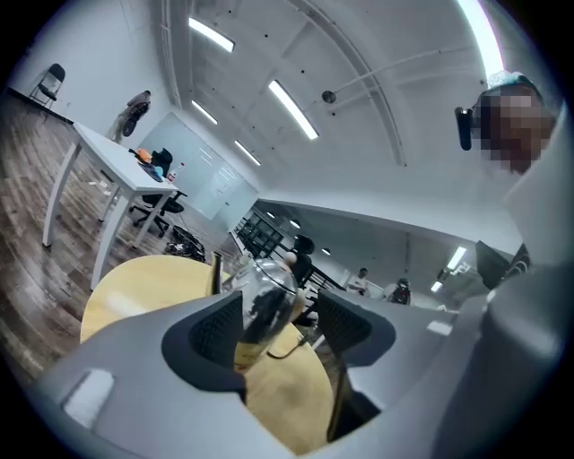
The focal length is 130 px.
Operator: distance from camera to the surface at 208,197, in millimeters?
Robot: It's roughly 5153 mm from the lens.
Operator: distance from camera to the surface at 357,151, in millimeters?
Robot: It's roughly 2590 mm from the lens.
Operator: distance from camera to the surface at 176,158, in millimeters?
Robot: It's roughly 4035 mm from the lens.
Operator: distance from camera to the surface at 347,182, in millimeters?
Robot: It's roughly 2806 mm from the lens.
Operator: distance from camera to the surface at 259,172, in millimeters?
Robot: It's roughly 6126 mm from the lens.
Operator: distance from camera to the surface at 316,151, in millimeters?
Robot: It's roughly 3527 mm from the lens.
